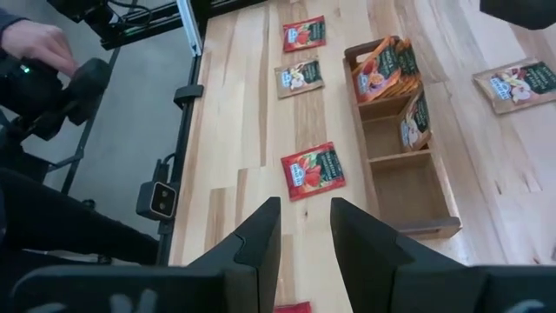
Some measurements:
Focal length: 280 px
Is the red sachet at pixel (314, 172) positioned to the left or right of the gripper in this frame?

right

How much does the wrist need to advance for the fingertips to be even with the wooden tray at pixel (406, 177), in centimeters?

20.7

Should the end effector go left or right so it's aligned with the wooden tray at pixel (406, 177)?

right

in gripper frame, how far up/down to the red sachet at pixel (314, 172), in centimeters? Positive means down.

9.4

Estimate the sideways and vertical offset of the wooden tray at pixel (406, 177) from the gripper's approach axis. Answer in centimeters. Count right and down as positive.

13.9, 8.3

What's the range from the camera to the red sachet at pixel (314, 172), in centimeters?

37.4

